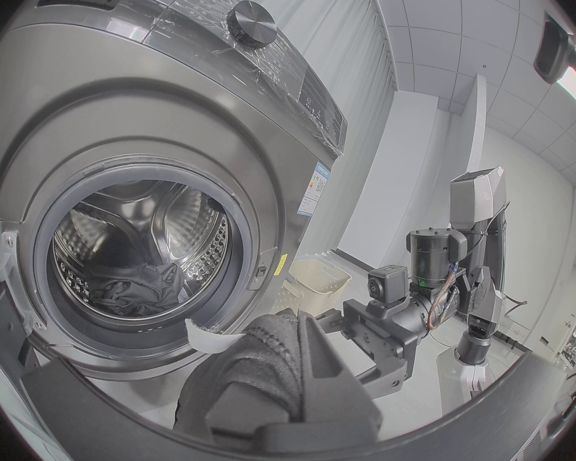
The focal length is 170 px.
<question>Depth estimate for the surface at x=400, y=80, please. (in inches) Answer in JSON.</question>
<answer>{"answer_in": 68.3}</answer>
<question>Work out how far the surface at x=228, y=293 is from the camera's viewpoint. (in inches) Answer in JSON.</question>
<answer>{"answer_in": 12.4}</answer>
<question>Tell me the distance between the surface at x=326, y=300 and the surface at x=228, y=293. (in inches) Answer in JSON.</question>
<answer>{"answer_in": 18.2}</answer>
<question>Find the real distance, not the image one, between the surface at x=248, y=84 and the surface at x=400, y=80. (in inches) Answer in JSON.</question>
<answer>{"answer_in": 126.3}</answer>
